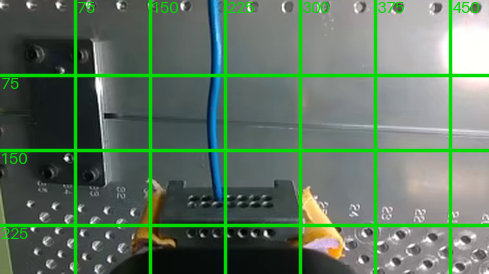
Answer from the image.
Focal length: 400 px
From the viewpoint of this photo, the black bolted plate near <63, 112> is 27 cm away.
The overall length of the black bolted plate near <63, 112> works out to 10 cm.
